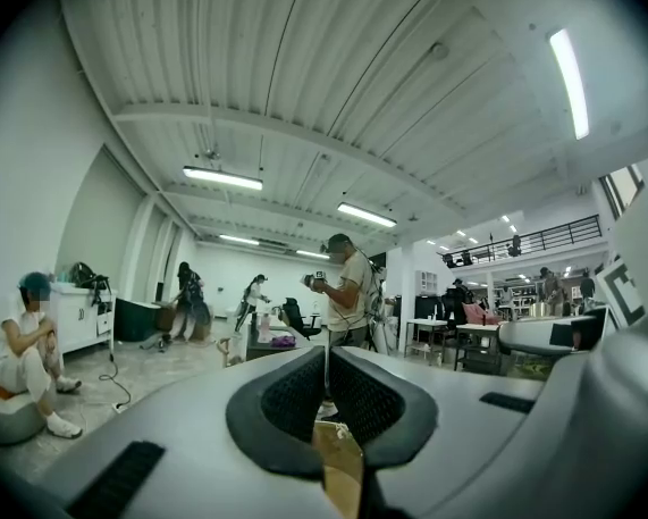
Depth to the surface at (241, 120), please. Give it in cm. 135.6 cm.
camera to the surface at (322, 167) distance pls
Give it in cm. 226.0 cm.
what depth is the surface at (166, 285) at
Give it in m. 3.500 m.
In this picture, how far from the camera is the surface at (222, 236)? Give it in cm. 466.5 cm.
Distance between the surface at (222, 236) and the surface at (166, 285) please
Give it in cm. 209.2 cm.
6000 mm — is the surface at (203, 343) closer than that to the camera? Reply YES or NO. YES.
